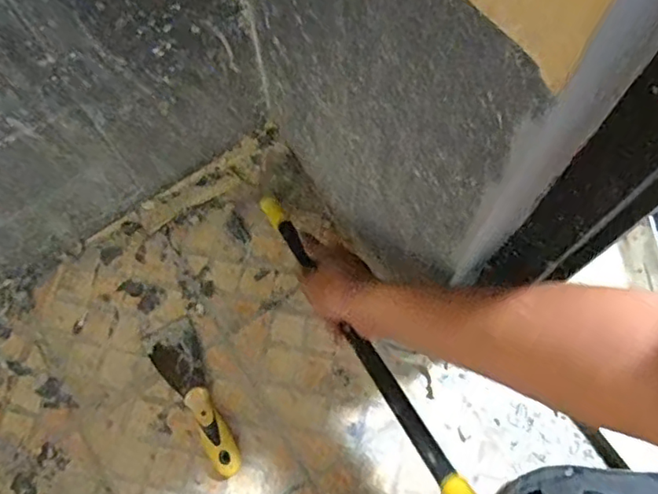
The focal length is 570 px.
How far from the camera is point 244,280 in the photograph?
2.411ft

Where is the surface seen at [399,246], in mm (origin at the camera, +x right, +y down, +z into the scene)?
(72, 0, 583)

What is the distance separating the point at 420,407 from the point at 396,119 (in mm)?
390

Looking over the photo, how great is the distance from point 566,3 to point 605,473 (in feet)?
1.761

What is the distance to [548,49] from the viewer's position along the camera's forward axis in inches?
9.61

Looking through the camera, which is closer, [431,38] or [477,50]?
[477,50]

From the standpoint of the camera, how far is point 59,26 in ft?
1.596

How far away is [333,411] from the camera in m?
0.684

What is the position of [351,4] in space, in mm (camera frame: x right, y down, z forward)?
(15, -164, 389)

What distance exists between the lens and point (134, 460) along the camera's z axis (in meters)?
0.662

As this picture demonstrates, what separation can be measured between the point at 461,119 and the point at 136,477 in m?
0.552

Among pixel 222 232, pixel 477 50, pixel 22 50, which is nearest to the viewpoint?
pixel 477 50

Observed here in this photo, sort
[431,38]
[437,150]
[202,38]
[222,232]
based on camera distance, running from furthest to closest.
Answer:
[222,232], [202,38], [437,150], [431,38]

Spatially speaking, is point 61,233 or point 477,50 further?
point 61,233

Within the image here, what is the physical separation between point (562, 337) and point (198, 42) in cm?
45.2

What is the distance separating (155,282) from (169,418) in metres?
0.173

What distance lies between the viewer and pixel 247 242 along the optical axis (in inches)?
29.69

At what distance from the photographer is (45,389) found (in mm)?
691

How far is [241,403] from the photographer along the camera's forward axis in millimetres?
686

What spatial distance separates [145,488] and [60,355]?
19.5 centimetres

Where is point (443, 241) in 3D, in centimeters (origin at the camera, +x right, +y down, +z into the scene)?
(9.5, -0.5, 47.4)

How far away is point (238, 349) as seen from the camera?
2.315 ft

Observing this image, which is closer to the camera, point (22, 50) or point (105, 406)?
point (22, 50)
